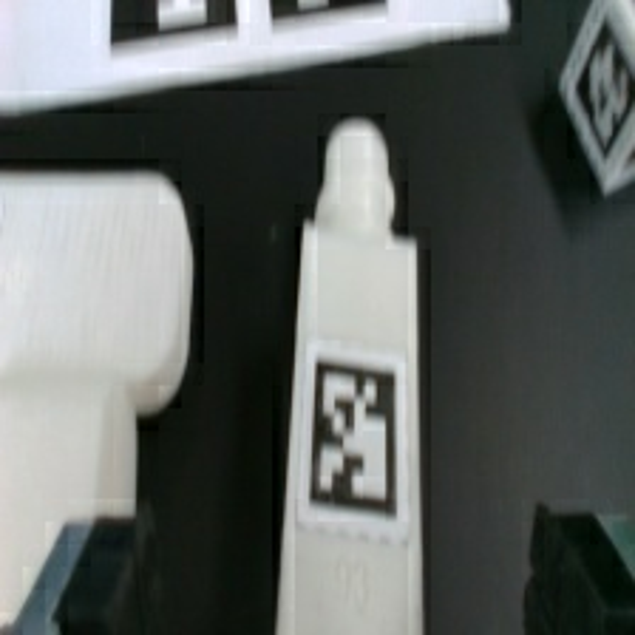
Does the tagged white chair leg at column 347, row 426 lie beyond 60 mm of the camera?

yes

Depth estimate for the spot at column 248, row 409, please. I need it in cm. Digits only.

13.6

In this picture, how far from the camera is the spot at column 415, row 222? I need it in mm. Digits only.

157

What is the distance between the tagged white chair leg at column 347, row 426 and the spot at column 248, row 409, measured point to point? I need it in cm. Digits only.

4.3

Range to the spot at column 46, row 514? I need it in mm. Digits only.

95

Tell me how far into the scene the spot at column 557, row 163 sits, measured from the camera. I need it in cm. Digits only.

16.8

